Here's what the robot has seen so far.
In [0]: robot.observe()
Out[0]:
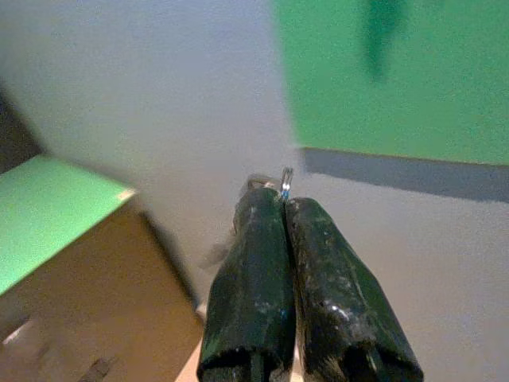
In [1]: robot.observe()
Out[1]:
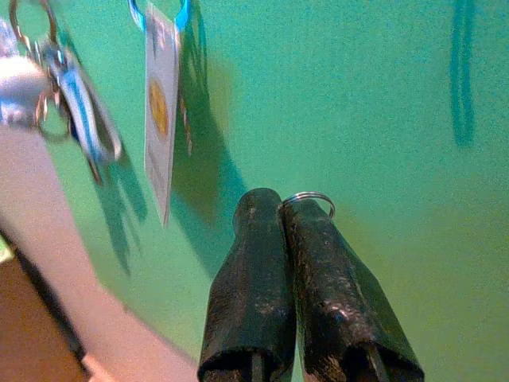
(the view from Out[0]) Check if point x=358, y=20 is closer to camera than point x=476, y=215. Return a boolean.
true
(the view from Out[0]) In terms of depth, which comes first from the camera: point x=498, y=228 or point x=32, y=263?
Point x=498, y=228 is nearer.
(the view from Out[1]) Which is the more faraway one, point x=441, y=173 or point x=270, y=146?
Probably point x=270, y=146.
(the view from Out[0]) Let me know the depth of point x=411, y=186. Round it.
Maybe 32 cm.
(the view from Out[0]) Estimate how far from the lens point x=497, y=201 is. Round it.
That's 28 cm.
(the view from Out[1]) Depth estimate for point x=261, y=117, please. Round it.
It's about 13 cm away.
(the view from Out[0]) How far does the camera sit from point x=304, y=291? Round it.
Around 6 cm.
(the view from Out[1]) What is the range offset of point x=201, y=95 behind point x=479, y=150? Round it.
Close to 5 cm.
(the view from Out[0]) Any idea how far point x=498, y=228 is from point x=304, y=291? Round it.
I'd say 32 cm.
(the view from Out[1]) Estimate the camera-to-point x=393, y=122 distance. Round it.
Looks like 10 cm.
